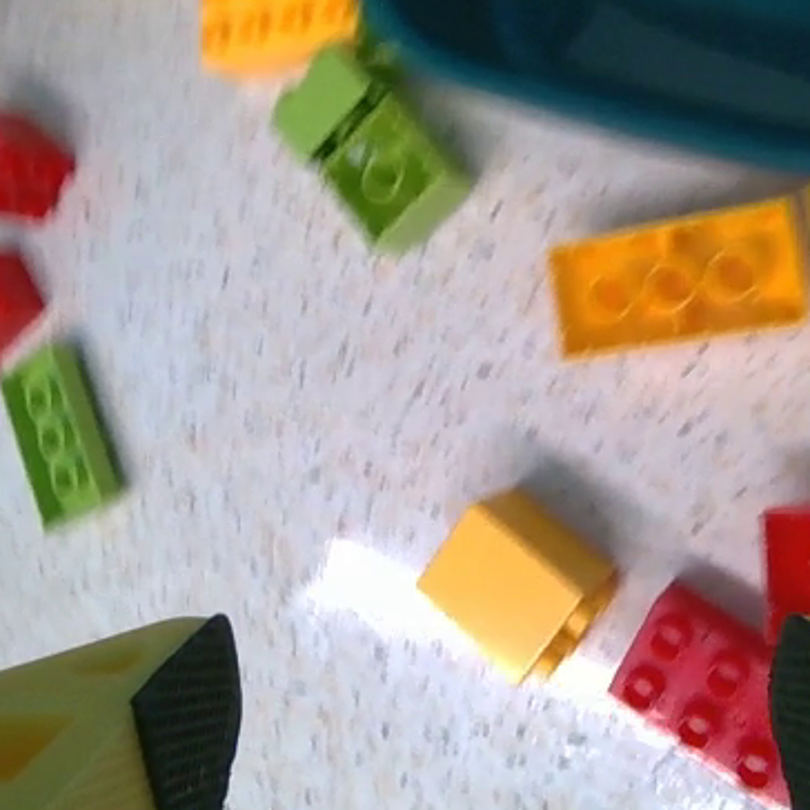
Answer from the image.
Input: To set a cup at the far left of the pair in the image, next to which object should it go, the yellow cube near (517, 581) or the red brick near (699, 677)?
A: the red brick B: the yellow cube
Output: B
Input: From the wrist camera's view, which side of the red brick near (699, 677) faces toward the gripper: right or left?
A: right B: left
Output: B
